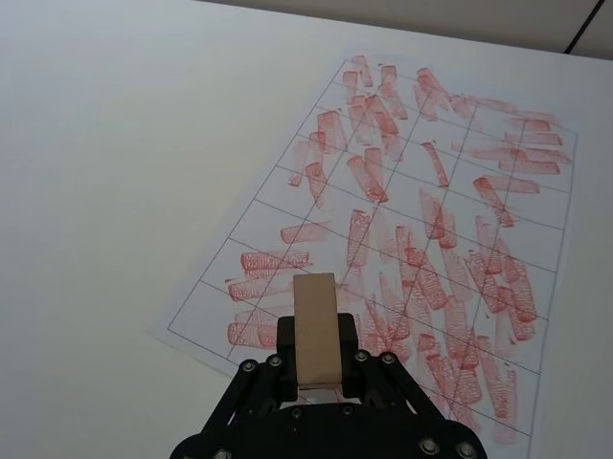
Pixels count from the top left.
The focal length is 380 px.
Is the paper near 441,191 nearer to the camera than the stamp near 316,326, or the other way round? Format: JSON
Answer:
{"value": "stamp"}
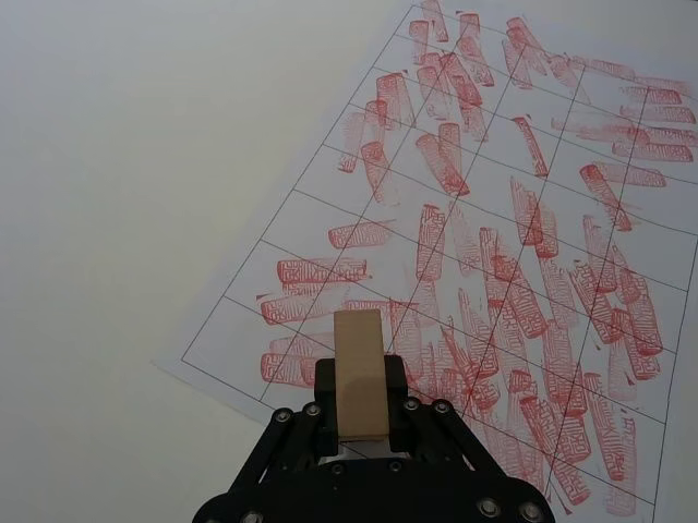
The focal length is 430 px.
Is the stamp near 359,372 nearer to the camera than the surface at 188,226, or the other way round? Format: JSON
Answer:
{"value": "stamp near 359,372"}
